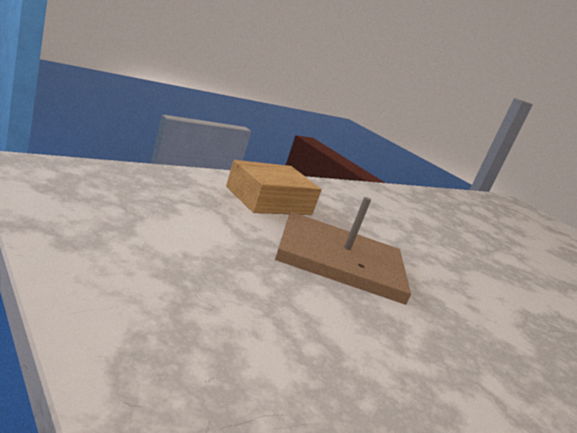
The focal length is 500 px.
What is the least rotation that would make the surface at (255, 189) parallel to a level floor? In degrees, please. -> 90 degrees
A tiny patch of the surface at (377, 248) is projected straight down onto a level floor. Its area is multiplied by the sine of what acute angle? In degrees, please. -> 90 degrees
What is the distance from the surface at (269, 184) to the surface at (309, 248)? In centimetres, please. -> 9.7 cm
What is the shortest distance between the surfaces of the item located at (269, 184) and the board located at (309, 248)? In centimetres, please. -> 1.5 cm
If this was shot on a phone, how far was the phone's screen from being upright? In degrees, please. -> 21 degrees
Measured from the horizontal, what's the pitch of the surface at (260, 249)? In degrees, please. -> 0 degrees
